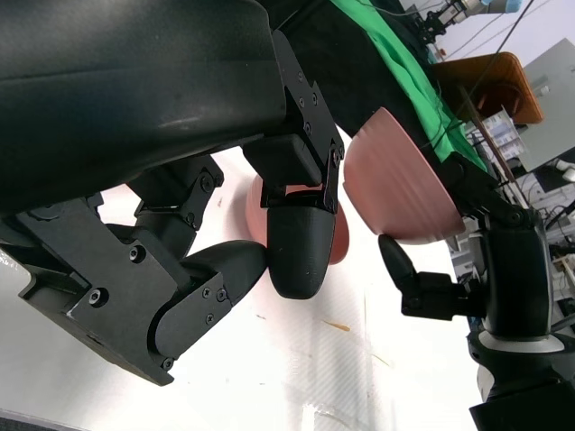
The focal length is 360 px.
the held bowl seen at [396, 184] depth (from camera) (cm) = 24.5
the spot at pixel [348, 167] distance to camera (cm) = 27.7
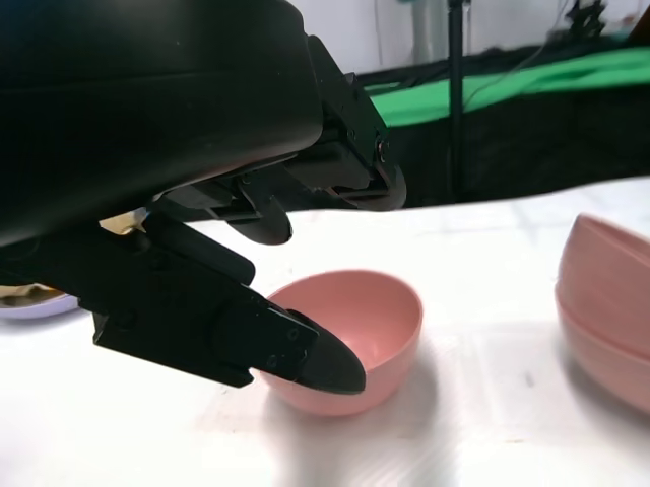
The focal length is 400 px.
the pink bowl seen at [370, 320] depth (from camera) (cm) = 30.3
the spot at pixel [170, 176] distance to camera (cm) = 6.9
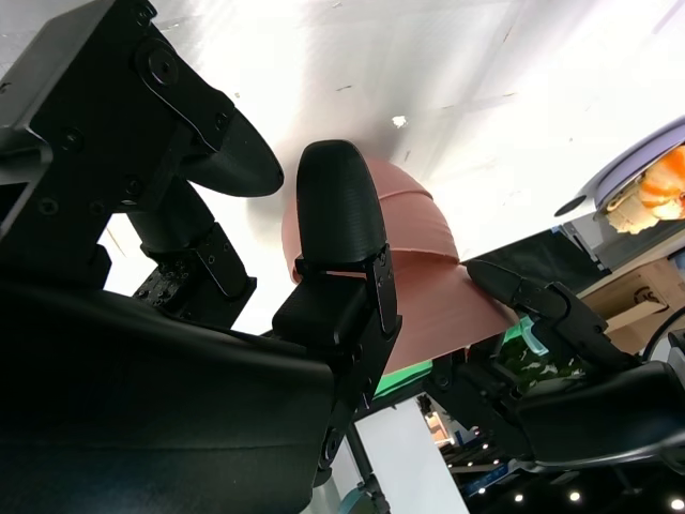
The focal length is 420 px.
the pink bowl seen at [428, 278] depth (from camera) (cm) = 28.8
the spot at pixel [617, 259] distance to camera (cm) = 182.3
